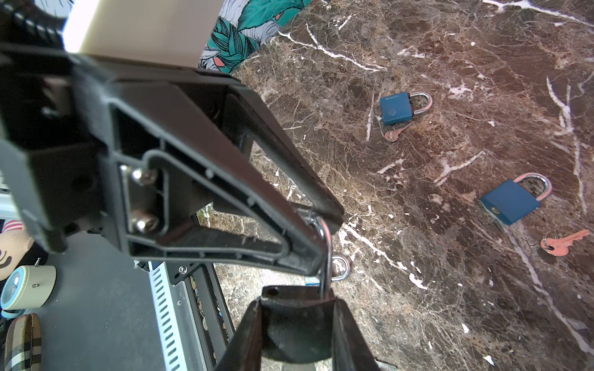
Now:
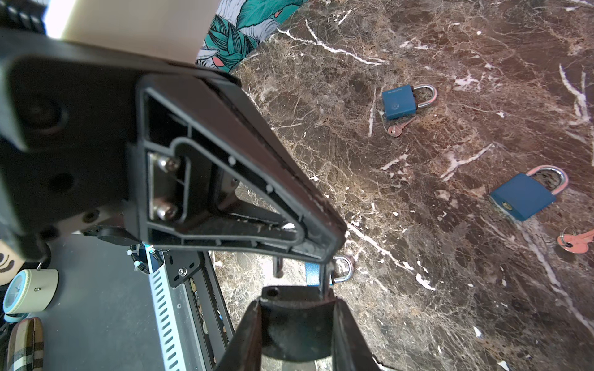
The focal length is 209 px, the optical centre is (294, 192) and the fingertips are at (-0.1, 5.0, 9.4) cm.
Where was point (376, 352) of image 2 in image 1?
[371, 348]
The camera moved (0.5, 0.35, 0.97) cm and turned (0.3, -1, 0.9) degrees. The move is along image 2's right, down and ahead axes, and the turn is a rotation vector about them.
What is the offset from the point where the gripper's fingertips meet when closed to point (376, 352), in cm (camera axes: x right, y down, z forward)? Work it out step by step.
Same point in image 1: (371, 348)
Lens distortion: small
Without the rotation = (371, 348) rotated by (-0.3, 1, -0.9) degrees = (378, 349)
Shift in y = 349 - 352 = -3 px, too small to triangulate
Depth by eye ≈ 23.4 cm
Right of the camera ≈ 9.2 cm
Down from the camera ≈ 16.9 cm
From the fingertips = (right, down, depth) - fingertips = (9.2, 16.9, 23.4) - (-0.1, 5.0, 9.4) = (9.3, 11.9, 14.0) cm
Is that point where the fingertips would close? no
